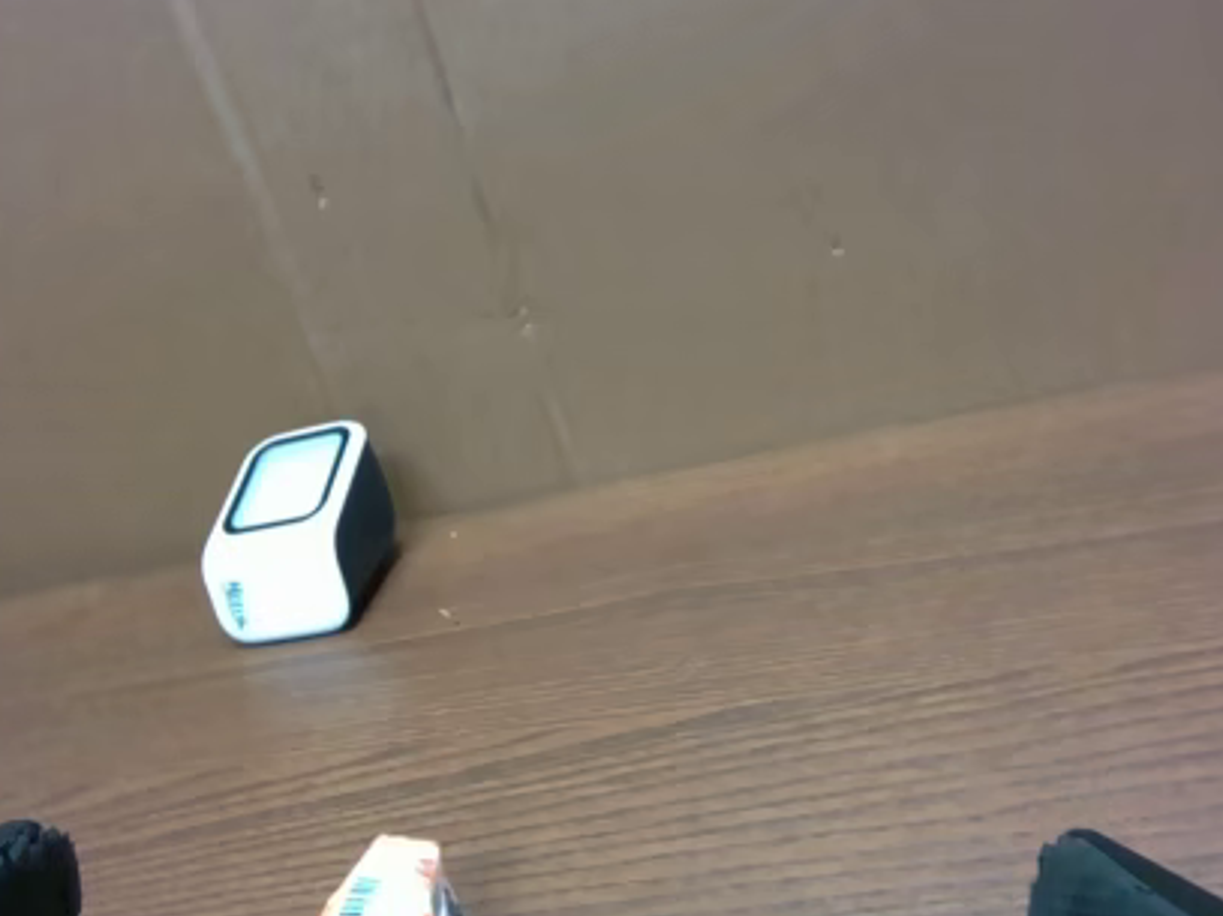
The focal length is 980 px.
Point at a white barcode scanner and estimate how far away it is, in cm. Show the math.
Location: (301, 539)
Endpoints: (201, 556), (392, 514)
Size in pixels = √((392 - 201)² + (556 - 514)²) = 196 px
Physical size ≈ 11.9 cm
Depth = focal length · physical size / size in pixels = 980 · 11.9 / 196 = 59.5 cm
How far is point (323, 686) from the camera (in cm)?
52.1
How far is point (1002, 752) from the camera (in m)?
0.342
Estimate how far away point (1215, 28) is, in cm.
48.2
